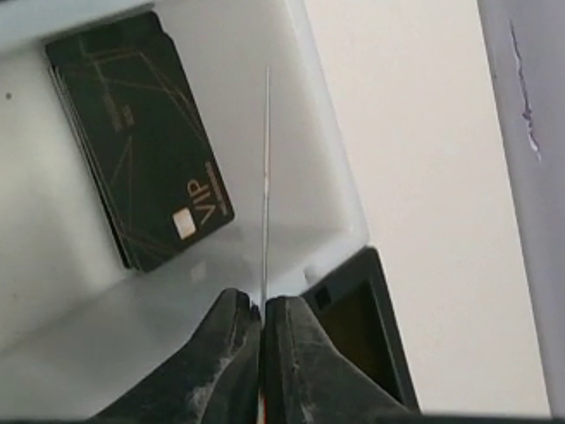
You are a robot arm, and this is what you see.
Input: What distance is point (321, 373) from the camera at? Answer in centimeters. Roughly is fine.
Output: 9 centimeters
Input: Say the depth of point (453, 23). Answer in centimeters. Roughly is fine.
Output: 44 centimeters
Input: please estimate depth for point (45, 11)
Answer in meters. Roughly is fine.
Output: 0.18 meters
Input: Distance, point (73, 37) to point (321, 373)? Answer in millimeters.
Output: 201 millimeters
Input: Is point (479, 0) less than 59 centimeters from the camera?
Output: Yes
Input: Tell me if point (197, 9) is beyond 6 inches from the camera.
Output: Yes
